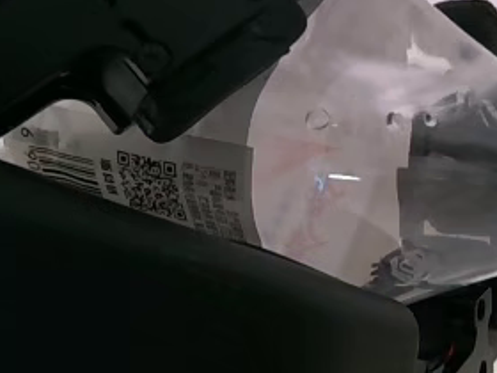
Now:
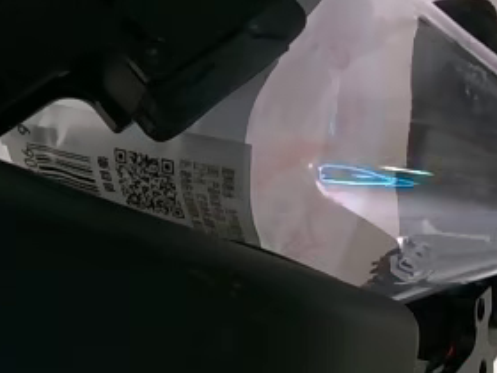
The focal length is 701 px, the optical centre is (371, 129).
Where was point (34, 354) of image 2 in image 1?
on the gripper
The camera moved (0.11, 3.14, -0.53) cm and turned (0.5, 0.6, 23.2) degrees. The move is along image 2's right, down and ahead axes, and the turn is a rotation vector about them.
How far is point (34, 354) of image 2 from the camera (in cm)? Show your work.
Same point in image 1: it moves with the camera, so can't triangulate
Depth: about 5.5 cm
